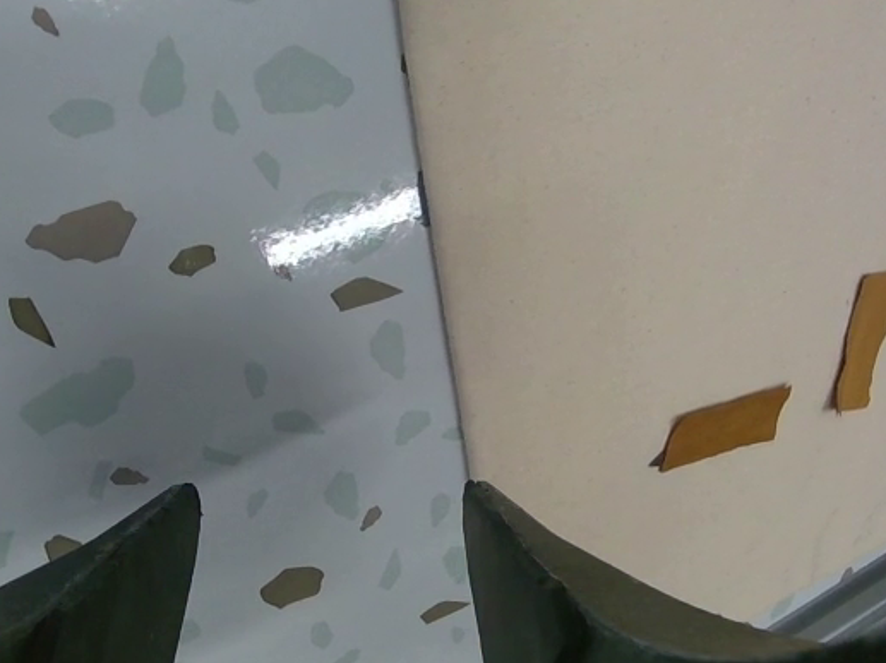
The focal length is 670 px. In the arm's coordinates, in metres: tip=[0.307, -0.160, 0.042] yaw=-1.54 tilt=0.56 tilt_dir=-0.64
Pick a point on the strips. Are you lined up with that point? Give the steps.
Strips: at (722, 429)
Where the gripper would land: (294, 430)
Offset right in the image: about 0.159 m
Offset up in the image: about -0.029 m
Image right, in the arm's axes = (cos(yaw), sin(yaw)) = (cos(-1.54), sin(-1.54)) = (0.031, -1.000)
Image up, in the arm's axes = (-sin(yaw), cos(yaw)) = (1.000, 0.031)
Move = offset right * image right + offset up * image up = 0.159 * (0.031, -1.000) + (-0.029) * (1.000, 0.031) = (-0.024, -0.160) m
Target = tip + move = (0.307, -0.160) + (-0.024, -0.160) = (0.283, -0.320) m
Distance to move = sqrt((-0.024)^2 + (-0.160)^2) = 0.162 m
Lined up (within 0.02 m)? 0.162 >= 0.02, so no
